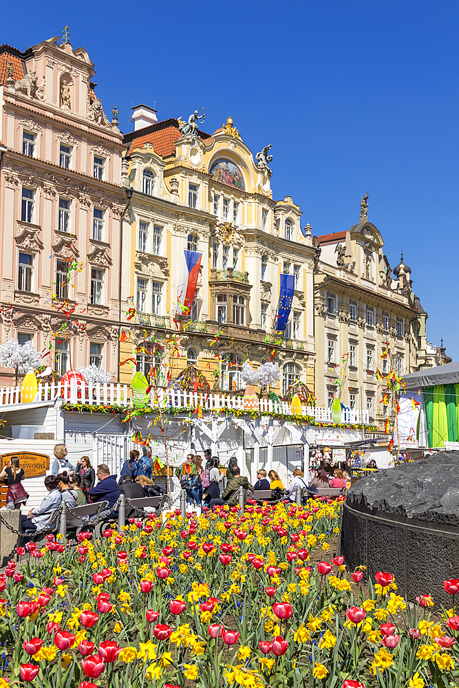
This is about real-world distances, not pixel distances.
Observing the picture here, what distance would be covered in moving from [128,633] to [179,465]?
19.0 meters

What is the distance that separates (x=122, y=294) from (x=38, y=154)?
739 centimetres

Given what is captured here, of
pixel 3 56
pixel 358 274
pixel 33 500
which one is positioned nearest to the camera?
pixel 33 500

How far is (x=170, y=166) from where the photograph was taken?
38500mm

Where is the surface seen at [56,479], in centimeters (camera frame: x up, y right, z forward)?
(-200, -256, 1063)

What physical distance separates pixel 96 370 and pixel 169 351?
694 centimetres

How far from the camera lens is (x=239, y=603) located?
6.13 metres

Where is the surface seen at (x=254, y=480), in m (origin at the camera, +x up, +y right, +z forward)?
(-4.94, 0.92, 25.97)

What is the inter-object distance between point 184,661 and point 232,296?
3454 centimetres

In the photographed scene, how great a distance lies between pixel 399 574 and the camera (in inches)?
255

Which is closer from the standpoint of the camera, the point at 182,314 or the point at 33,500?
the point at 33,500

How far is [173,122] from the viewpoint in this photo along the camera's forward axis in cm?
4116

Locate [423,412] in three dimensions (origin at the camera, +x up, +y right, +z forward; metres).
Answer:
(-2.35, 6.67, 24.66)

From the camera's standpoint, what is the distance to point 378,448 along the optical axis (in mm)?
30922

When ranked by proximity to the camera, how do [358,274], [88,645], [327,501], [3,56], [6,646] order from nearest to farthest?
[88,645] < [6,646] < [327,501] < [3,56] < [358,274]

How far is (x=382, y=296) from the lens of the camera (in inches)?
2103

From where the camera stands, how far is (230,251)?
40.9 m

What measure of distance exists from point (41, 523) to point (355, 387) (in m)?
40.3

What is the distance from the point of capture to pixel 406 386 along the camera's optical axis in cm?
2467

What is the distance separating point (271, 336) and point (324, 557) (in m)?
33.3

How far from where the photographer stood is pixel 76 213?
32625mm

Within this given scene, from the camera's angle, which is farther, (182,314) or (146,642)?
(182,314)

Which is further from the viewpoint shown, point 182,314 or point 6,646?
point 182,314
